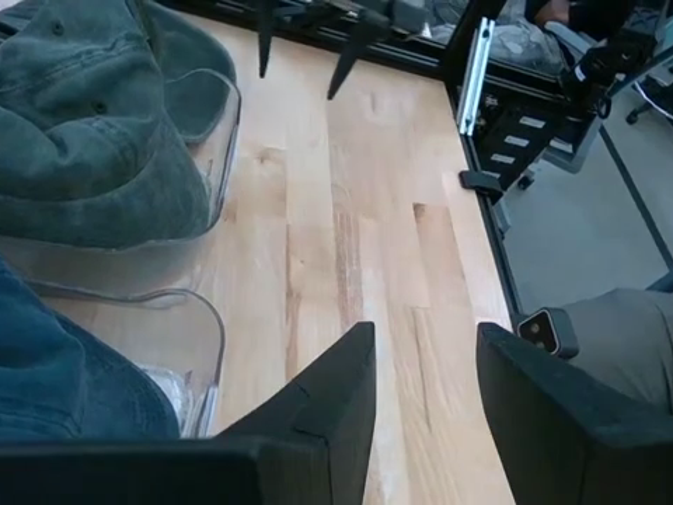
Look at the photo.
<question>Depth reading at pixel (154,432)? No need to be exact.</question>
<answer>27 centimetres</answer>
<question>What distance is pixel (623,112) from the camera at? No need to be exact.</question>
<answer>267 centimetres</answer>
<question>What depth does the camera see pixel (642,20) at? No need to be exact.</question>
<answer>60 centimetres</answer>
<question>How far is pixel (309,93) from me, looking through this camera? No need to be exact.</question>
<answer>56 centimetres</answer>
